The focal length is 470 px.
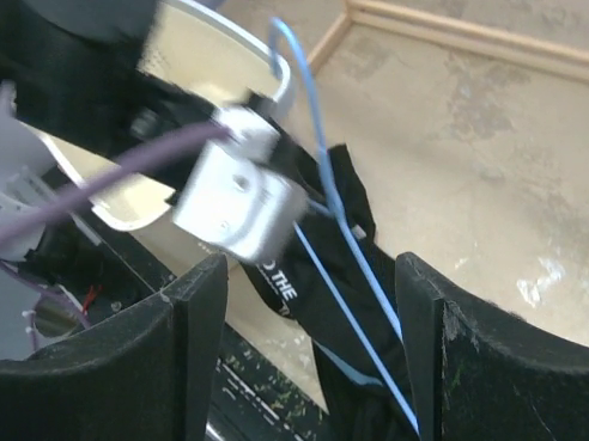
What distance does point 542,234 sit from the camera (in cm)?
54.3

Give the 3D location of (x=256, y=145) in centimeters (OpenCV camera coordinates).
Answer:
(-1.6, -3.2, 19.7)

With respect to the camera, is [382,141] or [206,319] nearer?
[206,319]

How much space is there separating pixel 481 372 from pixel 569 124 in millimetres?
637

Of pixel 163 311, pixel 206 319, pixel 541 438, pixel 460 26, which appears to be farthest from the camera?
pixel 460 26

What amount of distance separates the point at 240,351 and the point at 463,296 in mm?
528

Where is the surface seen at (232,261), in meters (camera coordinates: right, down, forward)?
(-0.084, 0.055, 0.650)

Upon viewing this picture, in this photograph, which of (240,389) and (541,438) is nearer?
(541,438)

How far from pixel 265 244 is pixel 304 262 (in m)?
0.30

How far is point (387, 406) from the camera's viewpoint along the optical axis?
1.611ft

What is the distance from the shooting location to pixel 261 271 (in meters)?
0.51

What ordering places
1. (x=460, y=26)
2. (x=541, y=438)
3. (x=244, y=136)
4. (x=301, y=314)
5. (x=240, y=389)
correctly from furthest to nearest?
(x=460, y=26)
(x=240, y=389)
(x=301, y=314)
(x=244, y=136)
(x=541, y=438)

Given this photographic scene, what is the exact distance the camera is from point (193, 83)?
2.689ft

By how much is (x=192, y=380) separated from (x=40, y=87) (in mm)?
184

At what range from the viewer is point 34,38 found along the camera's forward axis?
19.3 centimetres

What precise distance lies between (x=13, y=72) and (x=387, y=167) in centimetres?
49.8

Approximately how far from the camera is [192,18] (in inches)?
25.43

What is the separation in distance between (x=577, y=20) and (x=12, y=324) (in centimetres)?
95.3

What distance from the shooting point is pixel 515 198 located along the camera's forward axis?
0.57 meters

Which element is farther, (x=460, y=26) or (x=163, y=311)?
(x=460, y=26)

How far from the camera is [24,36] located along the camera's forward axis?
7.76 inches

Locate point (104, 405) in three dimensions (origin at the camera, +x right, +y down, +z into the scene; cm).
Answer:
(-2.5, 2.5, 6.3)

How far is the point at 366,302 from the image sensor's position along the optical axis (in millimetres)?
507
